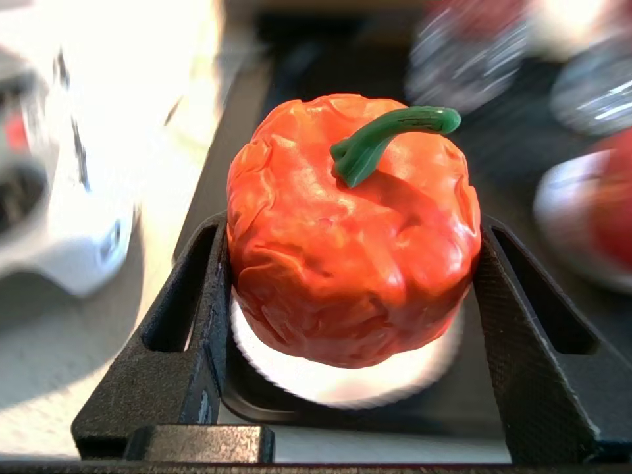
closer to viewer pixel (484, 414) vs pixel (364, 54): Pixel (484, 414)
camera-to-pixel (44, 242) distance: 0.189 m
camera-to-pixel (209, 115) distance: 0.339 m
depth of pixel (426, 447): 0.198 m
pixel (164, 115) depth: 0.338 m
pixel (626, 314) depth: 0.228 m
